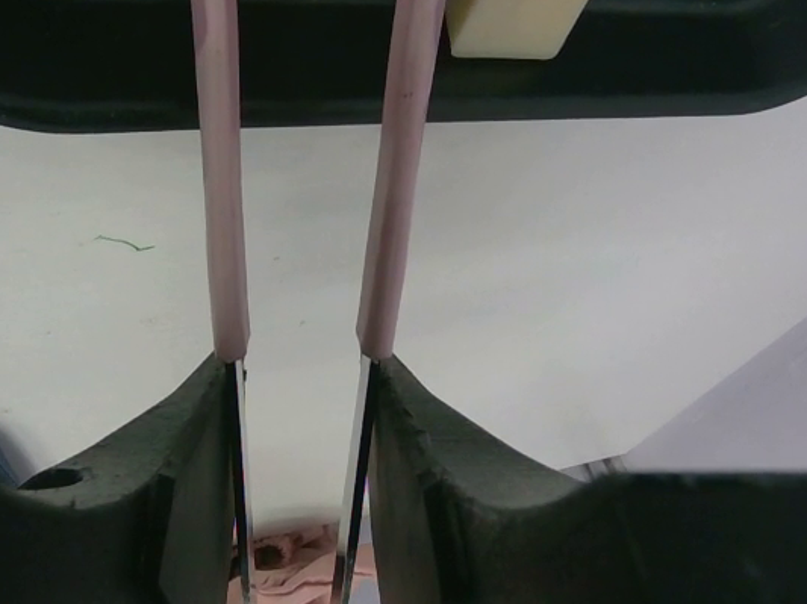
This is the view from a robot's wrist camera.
Operator: Whether the dark tray at (747, 5) is to the gripper's right.
Robot: yes
Operator: How far forward until the jaws are level with the dark tray at (747, 5) (centimetres)? Number only.
Robot: 8.5
